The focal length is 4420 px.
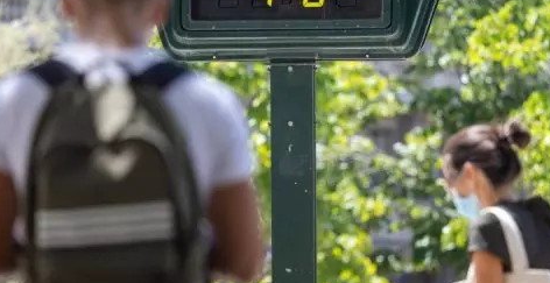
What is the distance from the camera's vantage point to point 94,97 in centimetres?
770

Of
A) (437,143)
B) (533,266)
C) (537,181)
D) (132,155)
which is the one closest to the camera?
(132,155)

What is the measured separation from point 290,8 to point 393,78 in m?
41.3

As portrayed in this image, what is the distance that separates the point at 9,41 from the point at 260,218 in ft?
163

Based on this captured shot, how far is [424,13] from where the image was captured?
47.9ft

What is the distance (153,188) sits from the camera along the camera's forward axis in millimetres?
7576

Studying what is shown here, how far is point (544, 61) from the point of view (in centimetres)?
3495

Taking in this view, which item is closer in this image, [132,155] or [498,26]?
[132,155]

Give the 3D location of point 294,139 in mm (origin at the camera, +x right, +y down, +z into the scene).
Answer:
(62, -7, 14206)

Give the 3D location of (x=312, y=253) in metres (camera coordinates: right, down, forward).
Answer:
(0.12, 0.36, 14.07)

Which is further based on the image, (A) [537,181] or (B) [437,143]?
(B) [437,143]

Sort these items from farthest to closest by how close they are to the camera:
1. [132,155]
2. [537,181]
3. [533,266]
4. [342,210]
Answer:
[342,210] > [537,181] > [533,266] > [132,155]

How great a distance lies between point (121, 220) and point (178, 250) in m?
0.12

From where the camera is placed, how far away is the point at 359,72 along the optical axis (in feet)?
148

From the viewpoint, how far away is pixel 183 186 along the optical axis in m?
7.63

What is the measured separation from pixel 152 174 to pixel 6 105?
0.34m

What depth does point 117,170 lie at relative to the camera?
754 centimetres

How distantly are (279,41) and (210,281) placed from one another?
21.2 feet

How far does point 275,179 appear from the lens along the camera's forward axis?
14.1 m

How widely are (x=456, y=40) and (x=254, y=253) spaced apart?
47843mm

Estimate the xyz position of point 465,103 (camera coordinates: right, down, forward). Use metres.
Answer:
(2.46, -0.50, 57.06)

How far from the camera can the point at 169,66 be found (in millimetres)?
7859

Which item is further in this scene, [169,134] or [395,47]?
[395,47]
